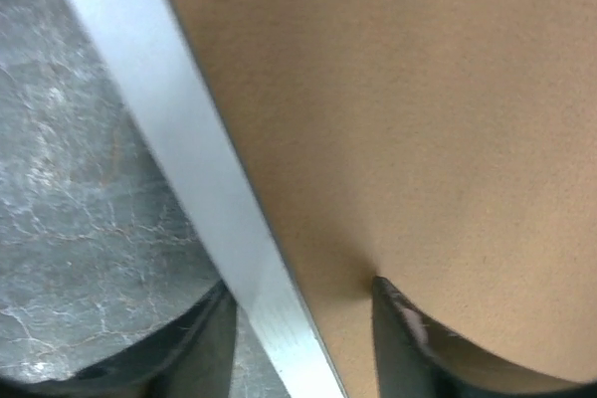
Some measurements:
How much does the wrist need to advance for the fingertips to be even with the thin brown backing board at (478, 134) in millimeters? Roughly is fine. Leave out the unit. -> 31
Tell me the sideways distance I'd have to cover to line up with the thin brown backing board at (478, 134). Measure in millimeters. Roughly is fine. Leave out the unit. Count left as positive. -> -56
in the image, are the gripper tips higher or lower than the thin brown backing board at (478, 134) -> lower
